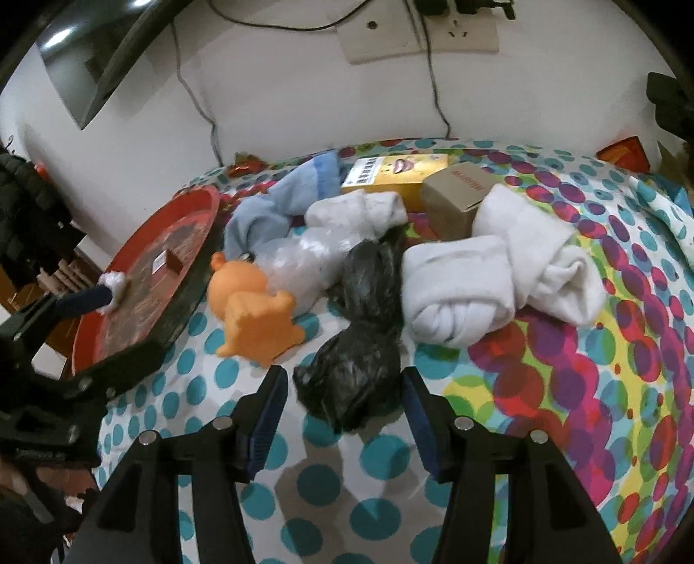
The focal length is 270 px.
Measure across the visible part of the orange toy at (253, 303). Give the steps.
True size ≈ 6.7 cm
Endpoints: (247, 262), (264, 367)
Size in pixels = √((264 − 247)² + (367 − 262)²) = 106 px
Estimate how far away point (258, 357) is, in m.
0.15
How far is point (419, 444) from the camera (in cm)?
8.3
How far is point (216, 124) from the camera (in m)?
0.33
